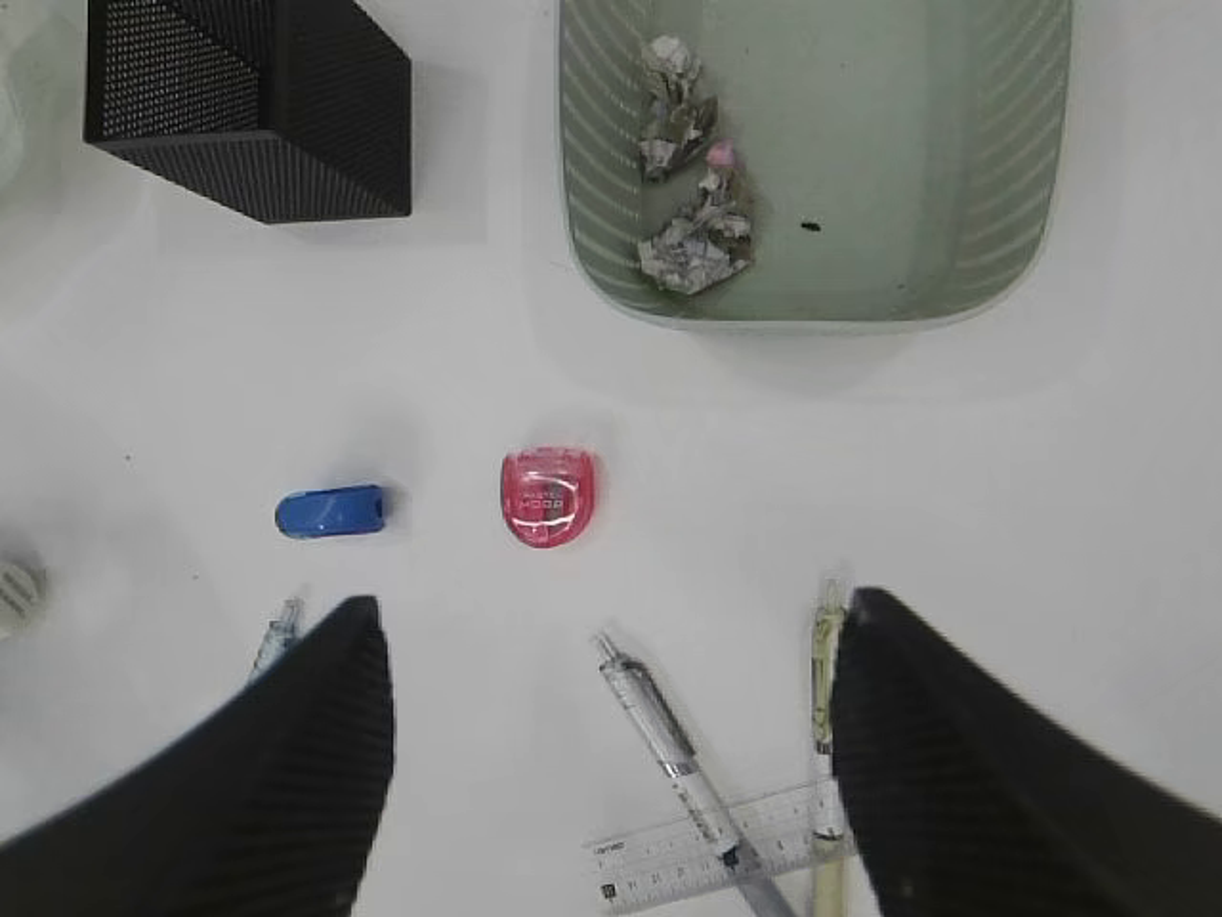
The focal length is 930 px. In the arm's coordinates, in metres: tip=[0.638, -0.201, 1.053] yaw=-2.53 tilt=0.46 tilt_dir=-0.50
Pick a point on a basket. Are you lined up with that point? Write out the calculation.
Basket: at (1007, 191)
Where the gripper would land: (734, 473)
Offset right in the image ≈ 0.096 m
Offset up in the image ≈ 0.100 m
Image right, in the arm's axes = (cos(yaw), sin(yaw)) = (cos(-2.53), sin(-2.53)) = (-0.819, -0.574)
Image up, in the arm's axes = (-sin(yaw), cos(yaw)) = (0.574, -0.819)
Move = offset right × image right + offset up × image up = 0.096 × (-0.819, -0.574) + 0.100 × (0.574, -0.819) = (-0.021, -0.137) m
New position = tip + move = (0.638, -0.201) + (-0.021, -0.137) = (0.617, -0.338) m
Length of the move = √((-0.021)² + (-0.137)²) = 0.139 m
Lined up (within 0.02 m)? 0.139 ≥ 0.02, so no
